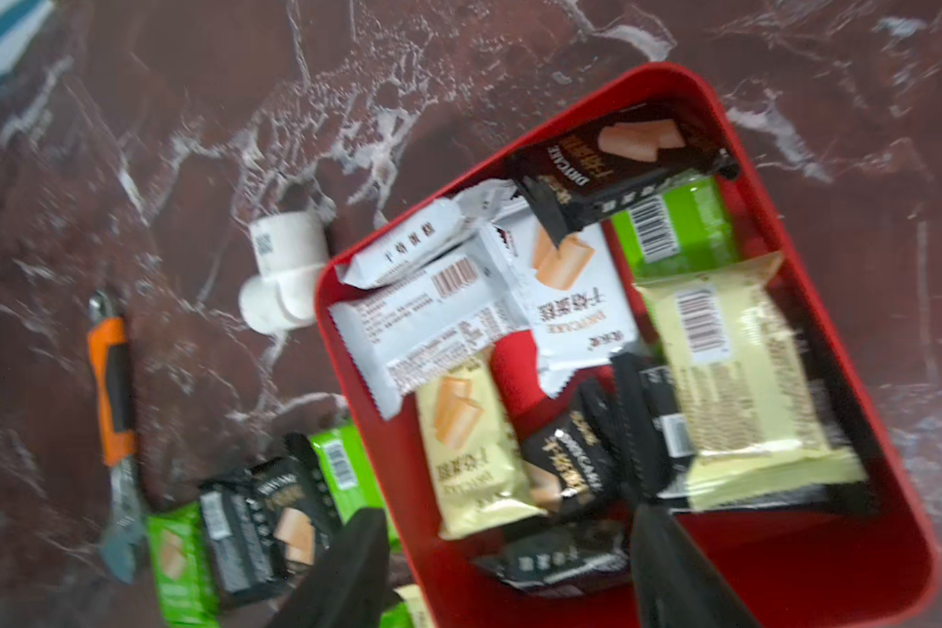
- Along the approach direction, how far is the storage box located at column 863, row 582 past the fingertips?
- Approx. 3.6 centimeters.
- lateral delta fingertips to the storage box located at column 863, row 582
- Right 12.1 centimeters.
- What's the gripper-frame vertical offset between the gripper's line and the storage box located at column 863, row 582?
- Down 7.5 centimeters.
